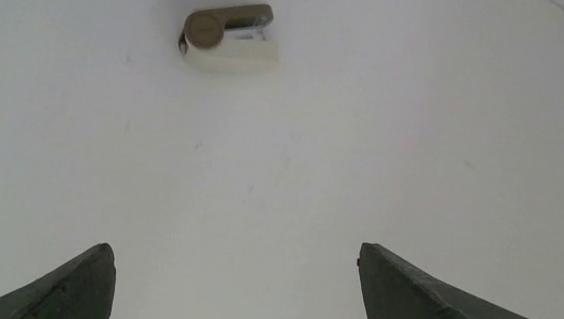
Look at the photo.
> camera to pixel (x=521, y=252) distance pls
39.1 cm, roughly.
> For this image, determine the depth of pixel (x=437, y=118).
About 38.1 cm.
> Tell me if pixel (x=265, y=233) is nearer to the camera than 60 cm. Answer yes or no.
Yes
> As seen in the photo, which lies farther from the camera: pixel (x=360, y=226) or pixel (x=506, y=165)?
It would be pixel (x=506, y=165).
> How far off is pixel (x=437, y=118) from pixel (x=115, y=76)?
Around 24.6 cm, point to point.
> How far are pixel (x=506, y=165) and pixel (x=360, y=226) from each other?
It's about 14.6 cm.
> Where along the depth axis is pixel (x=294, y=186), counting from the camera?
About 32.9 cm.
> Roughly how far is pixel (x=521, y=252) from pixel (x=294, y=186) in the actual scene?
~20.6 cm
